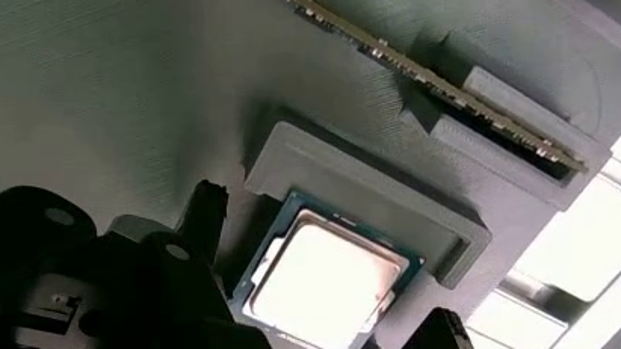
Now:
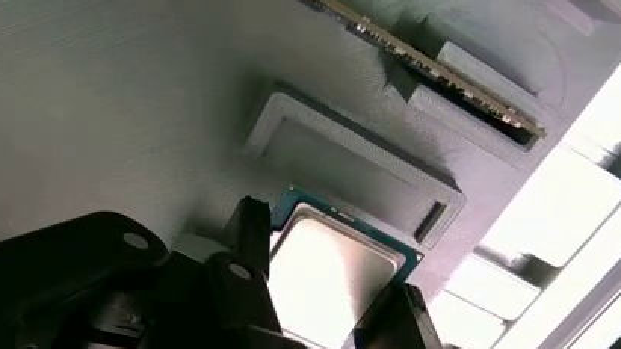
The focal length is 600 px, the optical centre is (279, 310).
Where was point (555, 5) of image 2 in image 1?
[592, 21]
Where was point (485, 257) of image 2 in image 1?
[509, 291]
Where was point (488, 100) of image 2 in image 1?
[521, 132]
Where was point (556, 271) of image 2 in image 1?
[586, 305]
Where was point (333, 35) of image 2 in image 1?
[344, 57]
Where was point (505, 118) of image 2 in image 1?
[540, 151]
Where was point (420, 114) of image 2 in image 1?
[443, 146]
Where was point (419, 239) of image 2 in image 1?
[440, 276]
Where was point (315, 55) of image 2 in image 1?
[323, 78]
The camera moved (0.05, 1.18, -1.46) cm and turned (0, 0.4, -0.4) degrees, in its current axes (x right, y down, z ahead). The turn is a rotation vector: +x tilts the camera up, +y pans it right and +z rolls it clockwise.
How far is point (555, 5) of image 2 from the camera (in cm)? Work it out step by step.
Same point in image 1: (592, 21)
Lens distortion: small
Without the rotation = (592, 21) rotated by (0, -0.4, 0.4) degrees = (589, 24)
Disparity in x = 589 - 555 = 34 px
Pixels from centre = 589 - 279 = 310 px
Depth = (focal length × move right - pixels from centre × move ahead) / disparity = (600 × 0.05 - 310 × (-1.46)) / 34 = (30 - (-452.6)) / 34 = 482.6 / 34 = 14.2 cm
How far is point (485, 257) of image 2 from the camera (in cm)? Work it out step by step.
Same point in image 1: (509, 291)
Lens distortion: small
Without the rotation = (509, 291) rotated by (0, -0.4, 0.4) degrees = (504, 293)
Disparity in y = 293 - 257 = 36 px
Pixels from centre = 293 - 310 = -17 px
Depth = (focal length × move down - pixels from centre × move ahead) / disparity = (600 × 1.18 - (-17) × (-1.46)) / 36 = (708 - 24.82) / 36 = 683.18 / 36 = 19.0 cm
